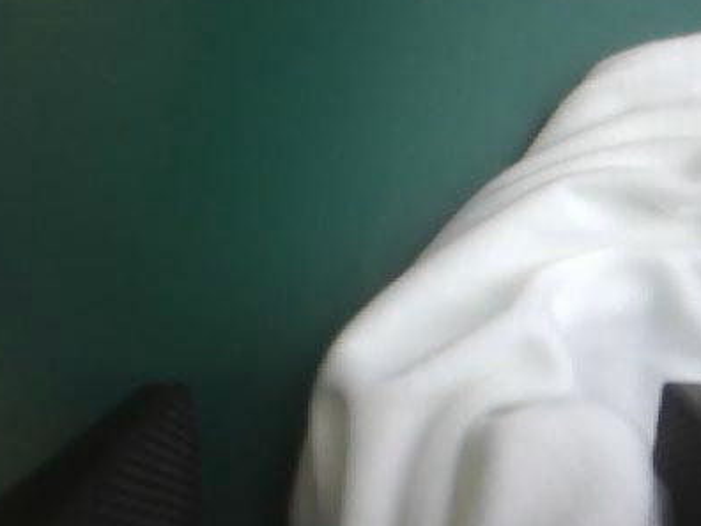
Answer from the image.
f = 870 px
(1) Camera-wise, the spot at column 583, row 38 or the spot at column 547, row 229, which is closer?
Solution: spot at column 547, row 229
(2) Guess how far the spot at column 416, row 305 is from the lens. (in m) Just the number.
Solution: 0.120
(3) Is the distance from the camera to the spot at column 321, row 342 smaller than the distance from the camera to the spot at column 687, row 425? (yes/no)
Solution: No.
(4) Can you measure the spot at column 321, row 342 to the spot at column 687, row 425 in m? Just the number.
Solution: 0.057
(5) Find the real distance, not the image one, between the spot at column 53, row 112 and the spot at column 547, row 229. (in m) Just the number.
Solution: 0.079
